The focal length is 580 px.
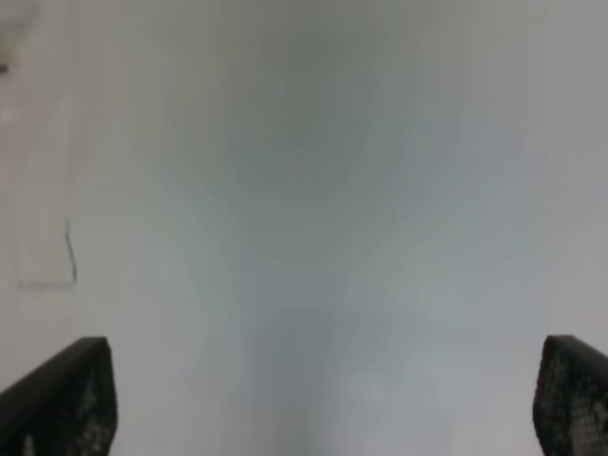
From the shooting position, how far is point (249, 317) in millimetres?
347

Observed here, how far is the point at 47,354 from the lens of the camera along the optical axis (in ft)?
1.163

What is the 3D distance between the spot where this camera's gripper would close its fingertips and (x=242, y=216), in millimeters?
223

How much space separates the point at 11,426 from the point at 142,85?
269 millimetres

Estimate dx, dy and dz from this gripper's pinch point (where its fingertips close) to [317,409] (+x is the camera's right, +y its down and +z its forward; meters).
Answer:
(0.005, 0.081, 0.235)

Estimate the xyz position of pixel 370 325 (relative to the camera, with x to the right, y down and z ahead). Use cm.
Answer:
(3.9, 5.8, 34.6)

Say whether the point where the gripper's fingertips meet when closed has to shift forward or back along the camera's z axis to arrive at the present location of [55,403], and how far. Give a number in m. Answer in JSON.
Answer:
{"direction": "back", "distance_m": 0.024}

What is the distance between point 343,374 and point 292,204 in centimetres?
10.8

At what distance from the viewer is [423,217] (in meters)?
0.335

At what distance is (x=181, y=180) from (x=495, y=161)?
0.179 m

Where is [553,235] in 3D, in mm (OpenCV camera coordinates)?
(142, 4, 334)

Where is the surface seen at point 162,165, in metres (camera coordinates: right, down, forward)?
(-0.082, -0.036, 0.333)

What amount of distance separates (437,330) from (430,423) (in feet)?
0.193

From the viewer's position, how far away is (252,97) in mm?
326

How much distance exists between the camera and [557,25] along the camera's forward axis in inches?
12.40

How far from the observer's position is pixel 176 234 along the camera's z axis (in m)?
0.340

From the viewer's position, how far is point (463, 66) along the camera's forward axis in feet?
1.050

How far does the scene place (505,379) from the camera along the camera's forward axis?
349 mm

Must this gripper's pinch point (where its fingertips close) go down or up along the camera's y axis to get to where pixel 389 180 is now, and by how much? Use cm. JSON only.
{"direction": "up", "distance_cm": 5.8}

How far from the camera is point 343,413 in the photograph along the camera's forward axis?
1.165ft

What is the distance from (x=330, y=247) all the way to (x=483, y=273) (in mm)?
90

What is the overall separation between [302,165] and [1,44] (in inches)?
7.05
